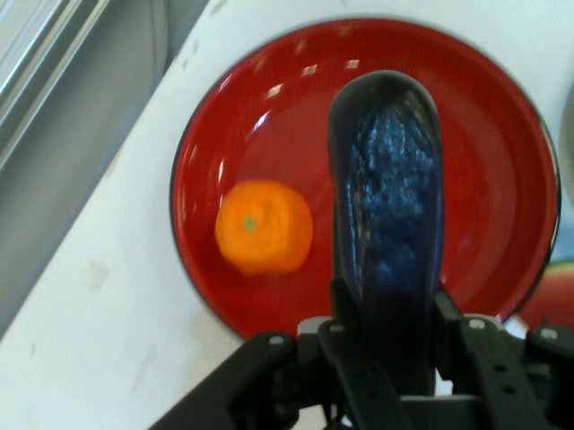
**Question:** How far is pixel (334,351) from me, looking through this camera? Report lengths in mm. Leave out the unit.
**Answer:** 120

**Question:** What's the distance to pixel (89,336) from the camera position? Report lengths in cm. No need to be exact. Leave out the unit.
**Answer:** 39

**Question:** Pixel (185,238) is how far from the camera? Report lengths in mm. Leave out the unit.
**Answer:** 350

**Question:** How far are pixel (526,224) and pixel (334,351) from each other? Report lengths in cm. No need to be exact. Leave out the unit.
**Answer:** 25

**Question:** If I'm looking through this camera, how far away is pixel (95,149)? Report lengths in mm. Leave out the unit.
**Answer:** 668

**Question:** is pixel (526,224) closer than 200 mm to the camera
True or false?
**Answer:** False.

